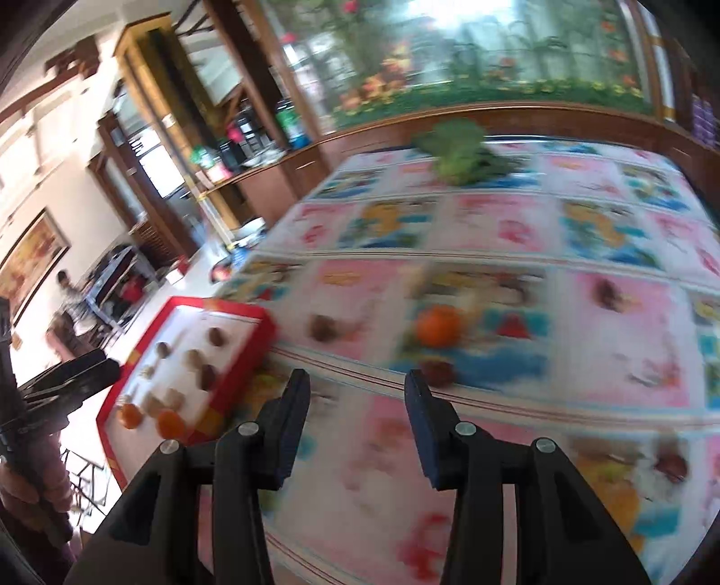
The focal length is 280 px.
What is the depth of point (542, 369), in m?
0.160
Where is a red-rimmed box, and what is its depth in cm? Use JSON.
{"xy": [246, 358], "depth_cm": 24.1}
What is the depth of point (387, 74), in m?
0.927
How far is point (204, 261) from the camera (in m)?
2.809
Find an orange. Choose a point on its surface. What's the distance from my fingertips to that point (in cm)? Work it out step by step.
Where the fingertips would meet: at (359, 380), depth ≈ 12.9 cm
Orange: at (438, 326), depth ≈ 19.1 cm
Ahead = object depth - fingertip depth = 19.1 - 12.9 = 6.2 cm
Right of the fingertips ≈ 5.7 cm
Down from the fingertips ≈ -2.1 cm
Total distance = √(ahead² + right² + down²) = √(6.2² + 5.7² + (-2.1)²) = 8.7 cm
